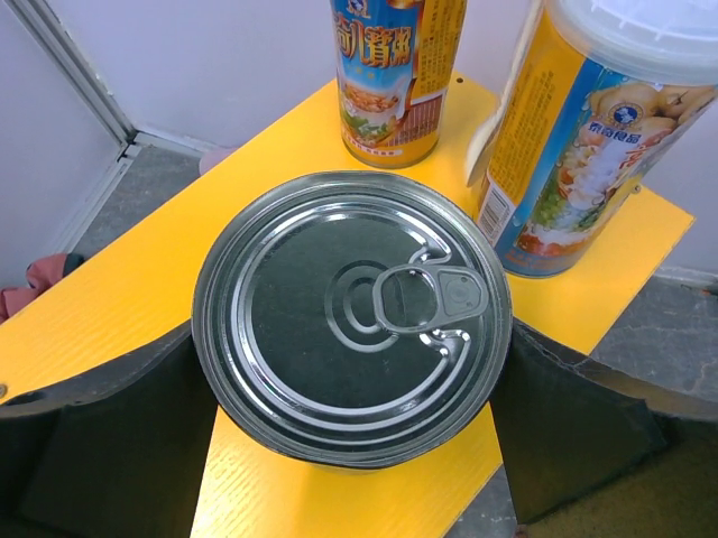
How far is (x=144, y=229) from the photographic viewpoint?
0.868 feet

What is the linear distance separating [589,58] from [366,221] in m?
0.082

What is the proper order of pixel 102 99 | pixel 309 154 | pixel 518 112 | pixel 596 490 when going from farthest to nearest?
pixel 102 99, pixel 309 154, pixel 518 112, pixel 596 490

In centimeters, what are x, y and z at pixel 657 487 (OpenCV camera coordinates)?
(4.3, 3.1, 6.3)

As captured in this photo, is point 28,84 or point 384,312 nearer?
point 384,312

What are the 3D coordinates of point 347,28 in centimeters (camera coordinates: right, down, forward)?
(-0.5, -11.0, 19.7)

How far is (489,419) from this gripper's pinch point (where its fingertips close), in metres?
0.103

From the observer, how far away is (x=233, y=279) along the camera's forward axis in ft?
0.372

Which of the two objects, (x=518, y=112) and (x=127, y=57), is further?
(x=127, y=57)

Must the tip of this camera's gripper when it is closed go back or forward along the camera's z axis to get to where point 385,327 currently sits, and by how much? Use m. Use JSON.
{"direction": "back", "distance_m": 0.037}

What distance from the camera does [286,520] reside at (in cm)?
19.4

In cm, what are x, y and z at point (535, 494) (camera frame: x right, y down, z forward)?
(4.2, 5.3, 10.3)

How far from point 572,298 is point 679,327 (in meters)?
0.464

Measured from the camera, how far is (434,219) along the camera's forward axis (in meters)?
0.117

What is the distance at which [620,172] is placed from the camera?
152 mm

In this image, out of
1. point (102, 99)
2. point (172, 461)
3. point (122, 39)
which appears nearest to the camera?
point (172, 461)

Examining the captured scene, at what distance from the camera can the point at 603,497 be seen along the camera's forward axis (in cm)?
7.5

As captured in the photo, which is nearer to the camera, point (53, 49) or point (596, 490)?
point (596, 490)

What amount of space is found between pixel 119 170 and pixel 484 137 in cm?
70.5

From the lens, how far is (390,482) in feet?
0.654

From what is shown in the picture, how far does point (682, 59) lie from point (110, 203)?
2.507 feet

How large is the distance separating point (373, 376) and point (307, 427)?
2.0 centimetres

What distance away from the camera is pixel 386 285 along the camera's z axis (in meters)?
0.115

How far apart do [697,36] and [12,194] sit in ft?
2.584

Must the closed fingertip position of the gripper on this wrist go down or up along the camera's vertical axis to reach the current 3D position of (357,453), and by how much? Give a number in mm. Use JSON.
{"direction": "down", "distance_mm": 28}

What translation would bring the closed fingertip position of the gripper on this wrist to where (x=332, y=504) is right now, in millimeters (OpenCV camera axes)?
(-10, 89, 47)

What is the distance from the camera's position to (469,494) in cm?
19.6
